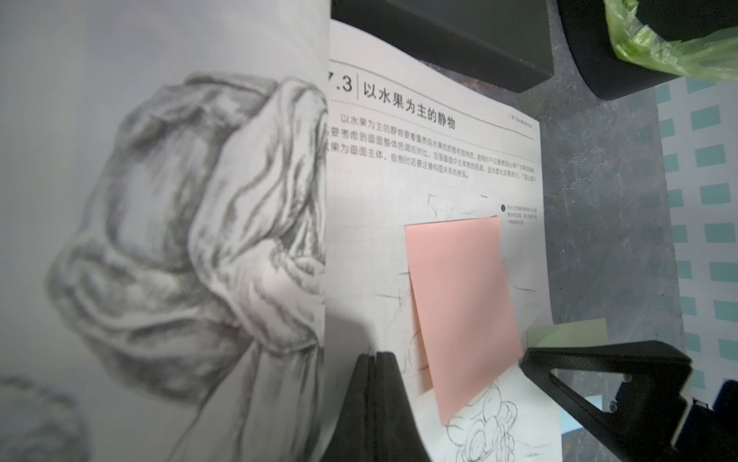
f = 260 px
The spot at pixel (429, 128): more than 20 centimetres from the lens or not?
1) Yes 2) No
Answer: 2) No
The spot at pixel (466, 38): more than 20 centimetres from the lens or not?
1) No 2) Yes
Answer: 1) No
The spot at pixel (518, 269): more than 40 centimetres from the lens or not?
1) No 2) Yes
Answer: 1) No
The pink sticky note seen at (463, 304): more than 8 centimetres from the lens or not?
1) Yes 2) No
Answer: 1) Yes
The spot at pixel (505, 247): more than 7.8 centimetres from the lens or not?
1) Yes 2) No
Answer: 1) Yes
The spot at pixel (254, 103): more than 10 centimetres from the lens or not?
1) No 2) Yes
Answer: 1) No
